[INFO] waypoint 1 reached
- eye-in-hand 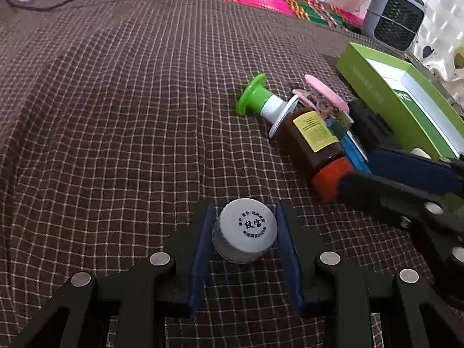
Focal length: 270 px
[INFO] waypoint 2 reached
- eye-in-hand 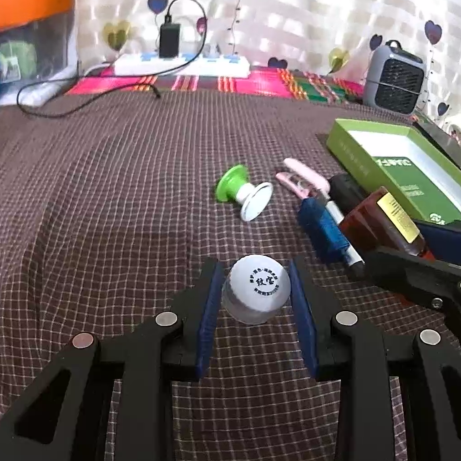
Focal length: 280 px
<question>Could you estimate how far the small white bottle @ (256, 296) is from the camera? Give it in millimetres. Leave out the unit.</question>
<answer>106</answer>
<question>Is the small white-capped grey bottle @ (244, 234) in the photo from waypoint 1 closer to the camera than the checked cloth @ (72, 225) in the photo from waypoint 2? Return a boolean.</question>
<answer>True</answer>
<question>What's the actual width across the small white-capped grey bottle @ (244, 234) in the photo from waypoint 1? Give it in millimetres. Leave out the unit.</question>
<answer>30</answer>
